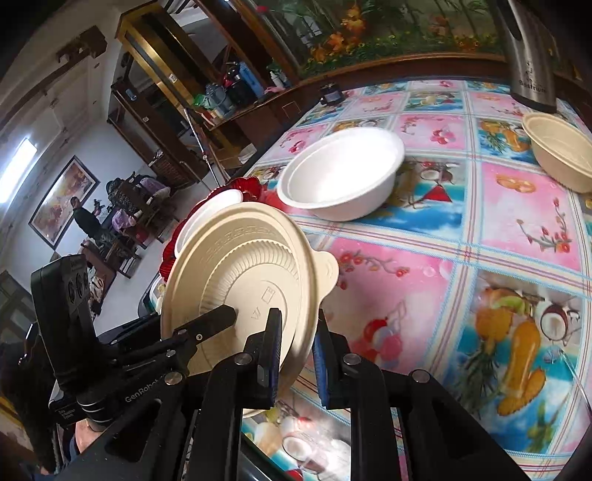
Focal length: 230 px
Question: Could you check if the point at (266,110) is closer to the camera than 0.6 m? (Y/N)
Answer: N

Question: If I'm looking through this camera, how far away is the point at (412,206)? Use m. Answer in a sentence.
Answer: In this image, the depth of the point at (412,206) is roughly 0.21 m.

Question: Of the point at (143,161) and the point at (120,251), is the latter farther from the camera? (Y/N)
Answer: N

Question: depth from camera for the point at (212,299)
Use m. Answer in a sentence.
Answer: The estimated depth of the point at (212,299) from the camera is 0.20 m.

Question: does the point at (120,200) sit closer to the lens than the point at (279,431) does
(Y/N)
Answer: N

